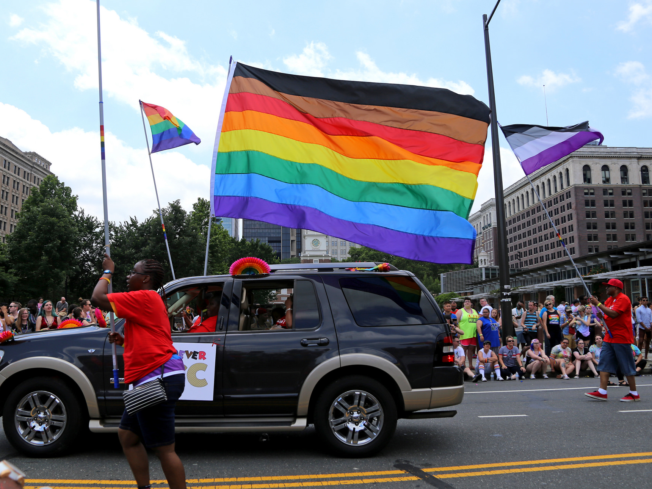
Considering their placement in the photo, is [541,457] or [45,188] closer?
[541,457]

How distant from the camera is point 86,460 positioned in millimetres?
5379

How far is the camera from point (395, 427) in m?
5.84

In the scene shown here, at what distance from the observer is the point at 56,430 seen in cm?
543

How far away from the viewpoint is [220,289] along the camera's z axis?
5.96 meters

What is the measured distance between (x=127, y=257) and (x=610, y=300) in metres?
38.1

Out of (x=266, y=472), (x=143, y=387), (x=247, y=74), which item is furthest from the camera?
(x=247, y=74)

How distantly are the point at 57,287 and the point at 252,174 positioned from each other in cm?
4400

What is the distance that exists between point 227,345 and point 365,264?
1.83 metres

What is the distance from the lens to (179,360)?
3983mm

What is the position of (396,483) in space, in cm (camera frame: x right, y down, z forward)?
(61, 207, 475)

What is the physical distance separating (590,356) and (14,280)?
4227 cm

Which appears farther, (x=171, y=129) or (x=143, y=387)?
(x=171, y=129)

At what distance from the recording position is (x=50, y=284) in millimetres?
44288

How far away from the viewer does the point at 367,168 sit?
8.07 metres

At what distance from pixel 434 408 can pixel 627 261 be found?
4811cm

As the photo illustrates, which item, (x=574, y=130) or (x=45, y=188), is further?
(x=45, y=188)

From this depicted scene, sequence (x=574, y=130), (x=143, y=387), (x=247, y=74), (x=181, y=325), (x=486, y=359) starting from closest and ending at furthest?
(x=143, y=387)
(x=181, y=325)
(x=247, y=74)
(x=574, y=130)
(x=486, y=359)

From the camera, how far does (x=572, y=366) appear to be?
13460 mm

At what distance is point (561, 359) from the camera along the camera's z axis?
13369 mm

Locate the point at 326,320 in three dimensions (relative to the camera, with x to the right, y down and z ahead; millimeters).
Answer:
(-1, 803, 5759)

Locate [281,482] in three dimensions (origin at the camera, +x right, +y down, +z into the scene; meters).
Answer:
(-0.39, 2.09, 4.76)

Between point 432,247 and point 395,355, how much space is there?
2.49 meters
